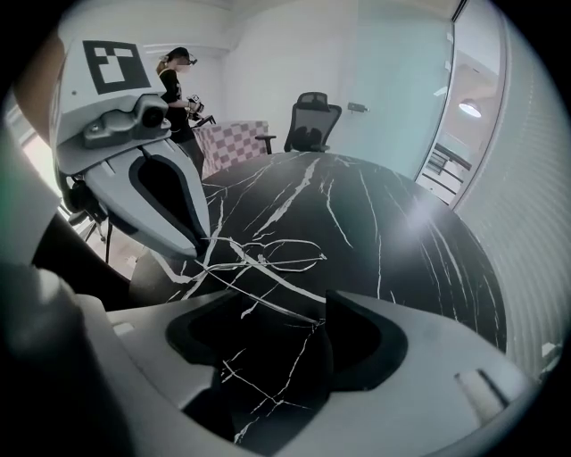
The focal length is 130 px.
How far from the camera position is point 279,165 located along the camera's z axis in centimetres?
35.8

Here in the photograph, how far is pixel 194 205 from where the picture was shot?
0.106m

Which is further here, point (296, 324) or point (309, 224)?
point (309, 224)

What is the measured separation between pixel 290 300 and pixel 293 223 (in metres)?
0.107

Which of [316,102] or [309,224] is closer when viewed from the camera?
[309,224]

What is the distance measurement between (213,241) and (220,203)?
0.086m

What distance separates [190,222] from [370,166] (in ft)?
1.835

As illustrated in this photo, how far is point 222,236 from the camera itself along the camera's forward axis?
0.174 meters

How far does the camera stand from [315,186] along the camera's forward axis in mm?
278

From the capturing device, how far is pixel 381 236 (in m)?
0.183

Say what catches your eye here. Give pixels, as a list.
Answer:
- thin wire glasses [278,253]

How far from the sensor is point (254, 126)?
109.2 cm

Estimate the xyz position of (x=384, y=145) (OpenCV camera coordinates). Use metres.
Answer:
(1.038, -0.829, 1.061)

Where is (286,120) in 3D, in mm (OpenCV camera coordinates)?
(37, -1344, 1465)

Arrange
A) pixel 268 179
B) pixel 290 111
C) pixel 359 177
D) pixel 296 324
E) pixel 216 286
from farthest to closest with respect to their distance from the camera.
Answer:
pixel 290 111 → pixel 359 177 → pixel 268 179 → pixel 216 286 → pixel 296 324

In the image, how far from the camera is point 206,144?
93.5 centimetres

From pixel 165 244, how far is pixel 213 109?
2901 millimetres

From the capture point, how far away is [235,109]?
1.695m
